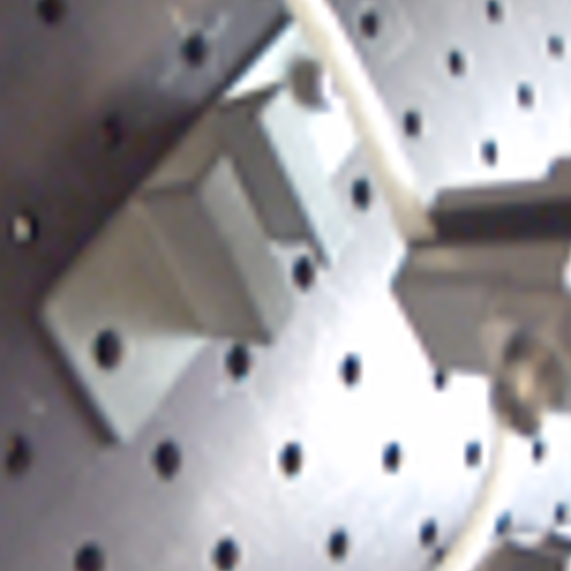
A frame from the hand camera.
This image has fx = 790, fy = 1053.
How far does pixel (26, 447) lie from the point of view of this shot?
Answer: Somewhere near 157 millimetres.
Checking: how far is pixel (259, 154) from my camera right now?
Answer: I'd say 165 millimetres.
Along the viewing direction, how far away is pixel (394, 319)?
Answer: Roughly 217 millimetres from the viewpoint.
What's the range from the camera to pixel (289, 401)?
Answer: Approximately 195 millimetres.
Pixel (71, 266) — depth?
Answer: That's 158 millimetres.
Which sits further from the lens, pixel (559, 11) or pixel (191, 424)?
Answer: It would be pixel (559, 11).
How far from pixel (394, 319) is pixel (259, 154)?
Answer: Best guess: 69 millimetres.
